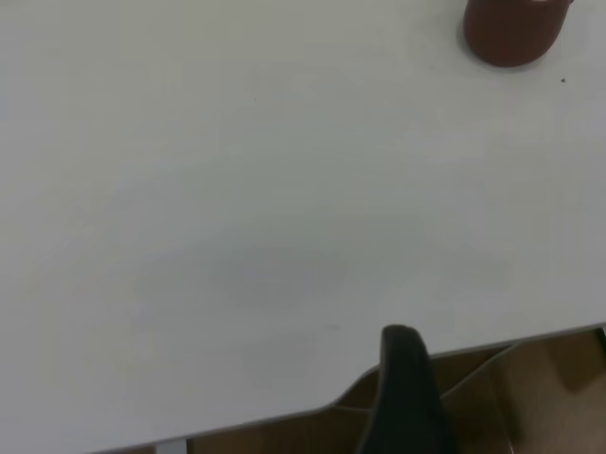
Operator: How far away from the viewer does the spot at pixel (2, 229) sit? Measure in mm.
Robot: 506mm
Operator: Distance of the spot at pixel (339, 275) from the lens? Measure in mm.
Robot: 489mm
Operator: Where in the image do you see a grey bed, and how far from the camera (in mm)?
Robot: I can't find the grey bed in this picture.
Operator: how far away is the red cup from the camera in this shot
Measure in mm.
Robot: 540mm
